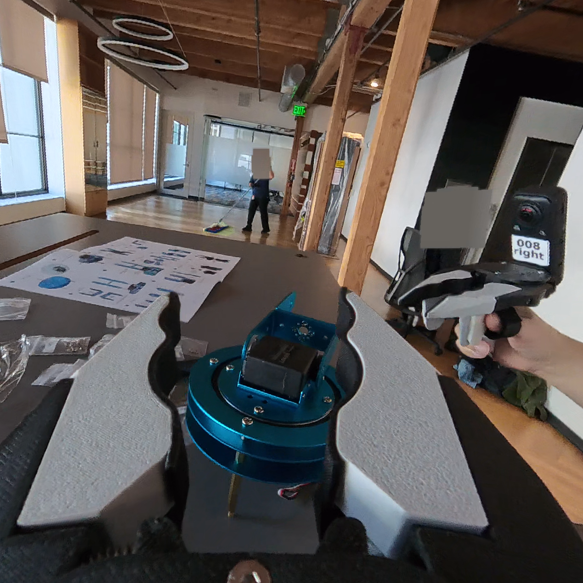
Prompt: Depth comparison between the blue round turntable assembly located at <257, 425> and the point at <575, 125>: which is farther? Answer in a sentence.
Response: Of the two, the blue round turntable assembly located at <257, 425> and the point at <575, 125>, the farther is the point at <575, 125>.

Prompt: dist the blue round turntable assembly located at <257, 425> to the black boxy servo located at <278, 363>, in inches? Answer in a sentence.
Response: The vector from the blue round turntable assembly located at <257, 425> to the black boxy servo located at <278, 363> has a length of 1.6 inches.

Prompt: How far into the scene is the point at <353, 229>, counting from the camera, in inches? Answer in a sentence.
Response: The photo places the point at <353, 229> at a depth of 120.9 inches.

